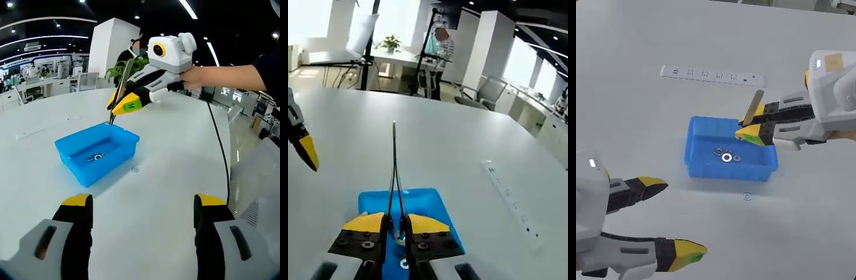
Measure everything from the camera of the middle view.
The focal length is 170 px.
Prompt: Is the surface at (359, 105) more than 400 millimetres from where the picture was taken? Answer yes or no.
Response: Yes.

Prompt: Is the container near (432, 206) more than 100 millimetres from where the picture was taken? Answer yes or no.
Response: Yes.

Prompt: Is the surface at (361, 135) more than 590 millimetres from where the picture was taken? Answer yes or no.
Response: No.

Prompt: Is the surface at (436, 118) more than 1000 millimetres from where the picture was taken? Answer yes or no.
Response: No.

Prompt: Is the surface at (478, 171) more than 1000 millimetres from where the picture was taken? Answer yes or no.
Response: No.

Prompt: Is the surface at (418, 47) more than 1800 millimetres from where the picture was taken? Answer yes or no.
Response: Yes.

